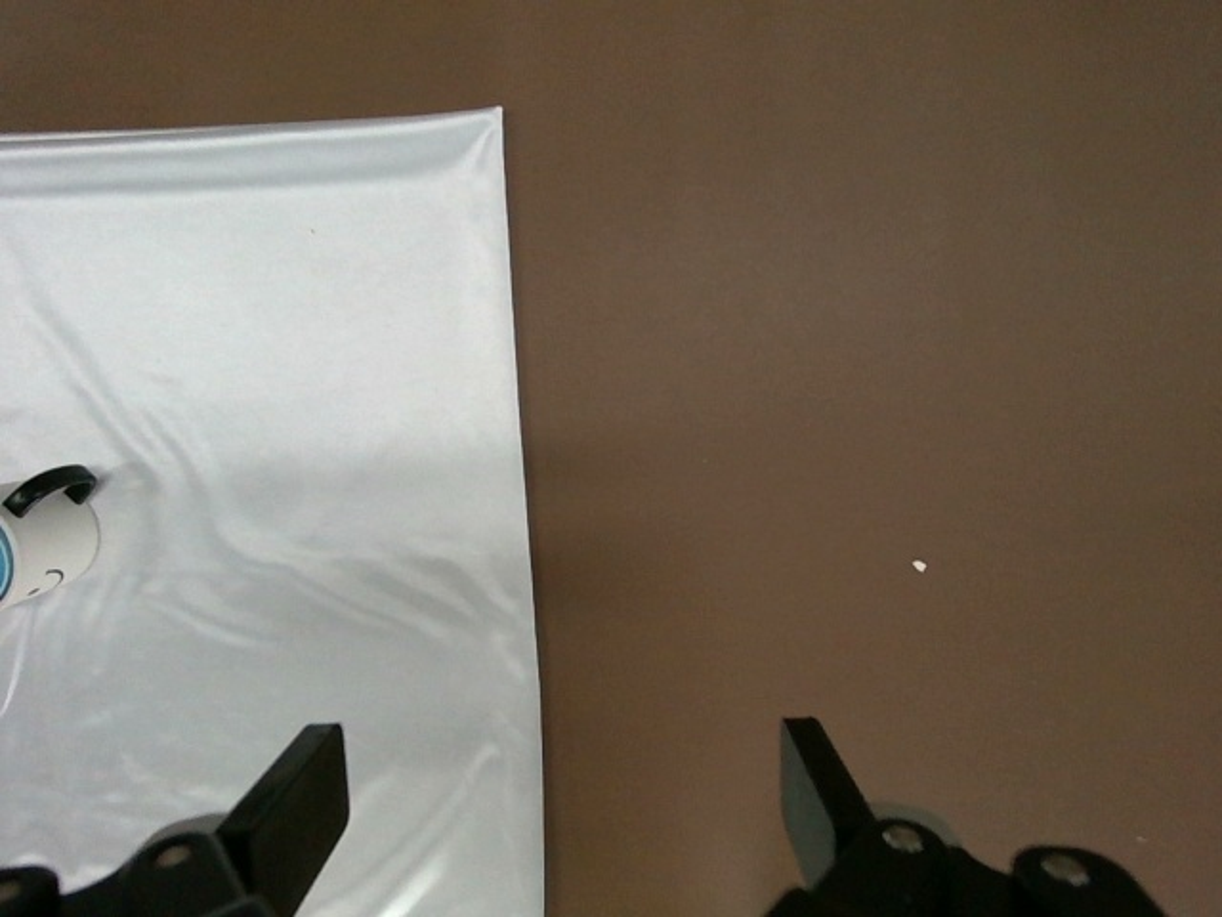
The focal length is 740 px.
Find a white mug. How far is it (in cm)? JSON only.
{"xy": [48, 524], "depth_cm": 54.5}
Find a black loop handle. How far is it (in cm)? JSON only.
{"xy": [73, 478], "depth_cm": 56.8}
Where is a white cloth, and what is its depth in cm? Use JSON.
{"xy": [256, 319], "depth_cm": 56.5}
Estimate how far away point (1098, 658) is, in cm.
57.6
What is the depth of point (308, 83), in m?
0.541
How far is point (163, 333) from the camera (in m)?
0.569
